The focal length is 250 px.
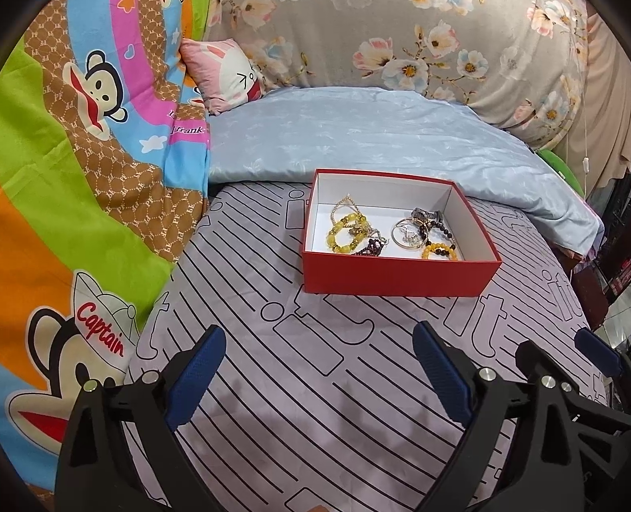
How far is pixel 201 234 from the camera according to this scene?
1.150 feet

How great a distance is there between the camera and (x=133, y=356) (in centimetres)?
21.2

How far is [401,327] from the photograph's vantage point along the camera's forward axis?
24.7cm

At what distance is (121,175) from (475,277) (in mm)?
536

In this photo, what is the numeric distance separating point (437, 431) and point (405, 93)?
3.959 feet

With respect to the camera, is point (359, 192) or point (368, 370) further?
point (359, 192)

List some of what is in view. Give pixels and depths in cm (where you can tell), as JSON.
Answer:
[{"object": "red box", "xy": [397, 274], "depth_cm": 24.5}, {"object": "silver bangle", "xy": [407, 234]}, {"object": "yellow bead bracelet", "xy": [343, 236]}, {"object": "orange-and-black bracelet", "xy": [439, 250]}, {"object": "watch", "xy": [427, 214], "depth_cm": 37.3}, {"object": "pink pillow", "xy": [225, 74], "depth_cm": 67.5}]

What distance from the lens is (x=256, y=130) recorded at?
57.1cm

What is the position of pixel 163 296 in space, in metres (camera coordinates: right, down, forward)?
(-0.199, 0.054, 0.275)

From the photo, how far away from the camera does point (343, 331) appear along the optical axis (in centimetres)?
24.7

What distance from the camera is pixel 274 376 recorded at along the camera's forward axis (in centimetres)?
21.3

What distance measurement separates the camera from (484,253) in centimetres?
26.0

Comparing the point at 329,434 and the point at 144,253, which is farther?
the point at 144,253

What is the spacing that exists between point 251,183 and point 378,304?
329 mm

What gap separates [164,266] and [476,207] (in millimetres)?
574

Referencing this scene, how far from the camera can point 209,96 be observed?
68.7cm

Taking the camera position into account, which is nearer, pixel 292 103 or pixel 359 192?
pixel 359 192

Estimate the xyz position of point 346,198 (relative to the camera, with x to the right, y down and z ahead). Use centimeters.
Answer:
(5.0, -9.3, 38.6)
